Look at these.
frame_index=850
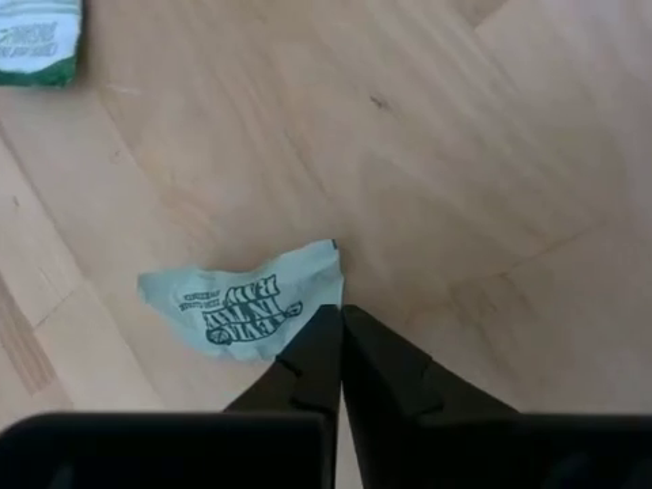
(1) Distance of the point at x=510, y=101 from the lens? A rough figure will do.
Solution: The camera is 4in from the point at x=510, y=101.
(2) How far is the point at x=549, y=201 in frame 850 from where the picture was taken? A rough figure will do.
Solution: The point at x=549, y=201 in frame 850 sits about 4in away.
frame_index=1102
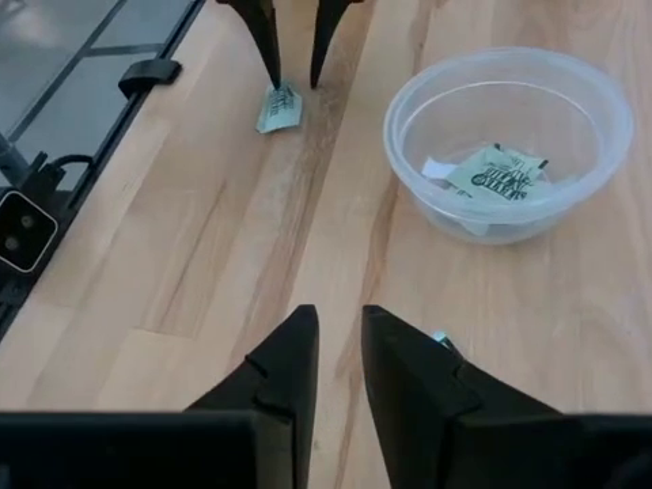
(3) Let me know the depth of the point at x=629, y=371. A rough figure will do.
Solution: That's 8in.
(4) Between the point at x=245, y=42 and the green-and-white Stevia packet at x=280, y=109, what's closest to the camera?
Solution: The green-and-white Stevia packet at x=280, y=109 is in front.
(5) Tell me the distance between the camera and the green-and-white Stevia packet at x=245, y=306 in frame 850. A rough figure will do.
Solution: Maybe 5in.
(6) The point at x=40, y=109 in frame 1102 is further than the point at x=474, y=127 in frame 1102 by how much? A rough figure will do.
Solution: Just about 65in.
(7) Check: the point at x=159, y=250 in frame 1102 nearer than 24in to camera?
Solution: yes
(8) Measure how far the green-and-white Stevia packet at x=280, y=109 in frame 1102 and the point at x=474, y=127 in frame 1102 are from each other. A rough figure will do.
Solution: Looks like 5in.
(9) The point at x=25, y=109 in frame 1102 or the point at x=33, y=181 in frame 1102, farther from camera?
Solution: The point at x=25, y=109 in frame 1102, I'd say.
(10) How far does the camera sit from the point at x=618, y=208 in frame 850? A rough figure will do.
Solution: Looks like 3in.
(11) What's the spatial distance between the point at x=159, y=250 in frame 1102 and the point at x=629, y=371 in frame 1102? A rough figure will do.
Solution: Best guess: 10in.
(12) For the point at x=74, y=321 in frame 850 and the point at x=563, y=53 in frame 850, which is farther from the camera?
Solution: I think the point at x=74, y=321 in frame 850.
